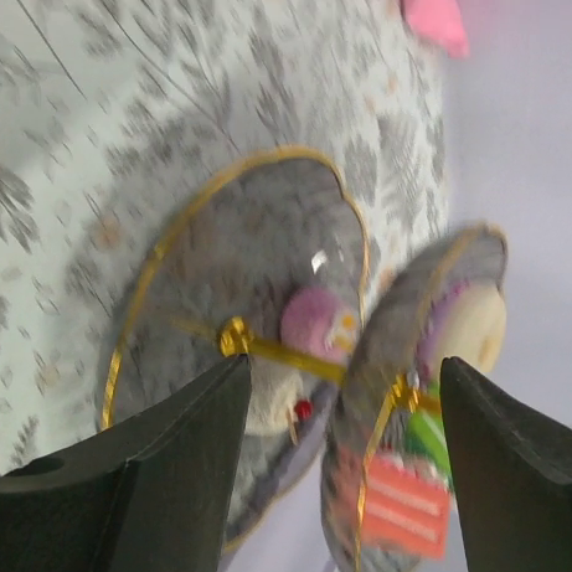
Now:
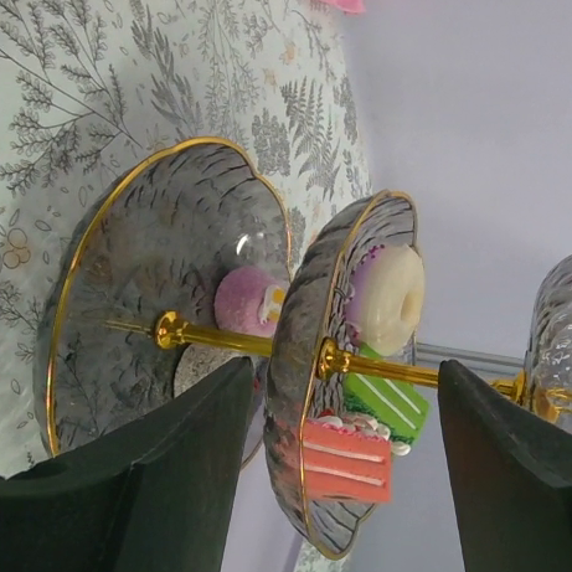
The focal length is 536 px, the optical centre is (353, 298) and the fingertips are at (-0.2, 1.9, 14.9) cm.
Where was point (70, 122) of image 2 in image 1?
[179, 118]
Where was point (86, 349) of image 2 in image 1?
[152, 343]
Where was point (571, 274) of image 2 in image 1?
out of view
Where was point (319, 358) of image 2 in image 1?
[390, 390]
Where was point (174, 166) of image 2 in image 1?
[268, 176]
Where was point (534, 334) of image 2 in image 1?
out of view
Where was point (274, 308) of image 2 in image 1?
[341, 333]
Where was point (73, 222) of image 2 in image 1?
[163, 215]
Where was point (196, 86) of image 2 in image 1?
[300, 102]
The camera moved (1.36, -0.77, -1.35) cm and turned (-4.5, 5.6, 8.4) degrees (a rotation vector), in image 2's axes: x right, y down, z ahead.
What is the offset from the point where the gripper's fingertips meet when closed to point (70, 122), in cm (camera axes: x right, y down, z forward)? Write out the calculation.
In image 1: (179, 118)
Lens distortion: small
With the camera's turn undone = (179, 118) rotated by (4.5, -5.6, -8.4) degrees = (83, 95)
Shift in y = 95 - 122 = -27 px
Pixels from centre = 95 - 298 = -203 px
Depth = (focal length * move down - pixels from centre * move ahead) / shift = (536 * (-0.77) - (-203) * (-1.35)) / (-27) = (-412.72 - 274.05) / (-27) = -686.77 / (-27) = 25.4 cm
Right of the camera ~ -13.6 cm
Down from the camera ~ -8.5 cm
Offset = (right, down, depth) - fingertips = (-13.6, -8.5, 25.4) - (-0.2, 1.9, 14.9) = (-13.4, -10.4, 10.5) cm
Is that point where the fingertips would close? no
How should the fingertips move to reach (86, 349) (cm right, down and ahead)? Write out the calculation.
In image 1: (152, 343)
Lens distortion: small
With the camera's turn undone = (152, 343) rotated by (4.5, -5.6, -8.4) degrees = (97, 336)
Shift in y = 336 - 349 = -13 px
Pixels from centre = 336 - 298 = 38 px
Depth = (focal length * move down - pixels from centre * move ahead) / shift = (536 * (-0.77) - 38 * (-1.35)) / (-13) = (-412.72 - (-51.3)) / (-13) = -361.42 / (-13) = 27.8 cm
Right of the camera ~ -14.0 cm
Down from the camera ~ 2.7 cm
Offset = (right, down, depth) - fingertips = (-14.0, 2.7, 27.8) - (-0.2, 1.9, 14.9) = (-13.8, 0.8, 12.9) cm
Is that point where the fingertips would close? no
